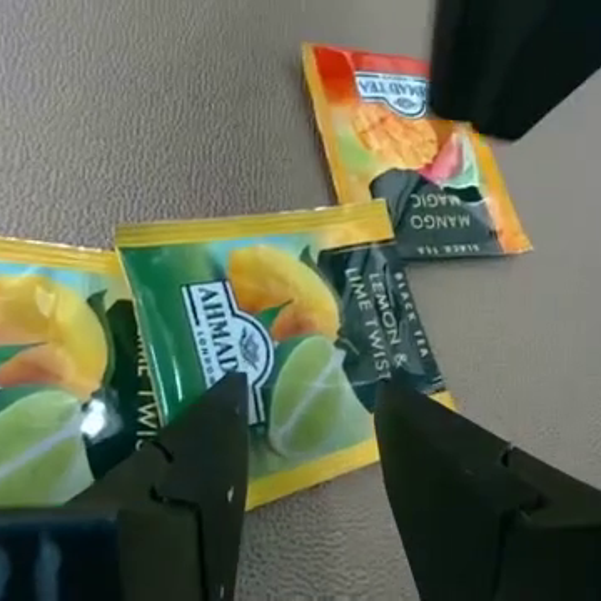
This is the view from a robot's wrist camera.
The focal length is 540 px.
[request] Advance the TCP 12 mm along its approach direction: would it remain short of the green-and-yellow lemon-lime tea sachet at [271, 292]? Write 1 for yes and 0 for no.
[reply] 1
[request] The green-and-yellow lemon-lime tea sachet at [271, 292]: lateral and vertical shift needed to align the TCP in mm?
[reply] Left 10 mm, up 13 mm
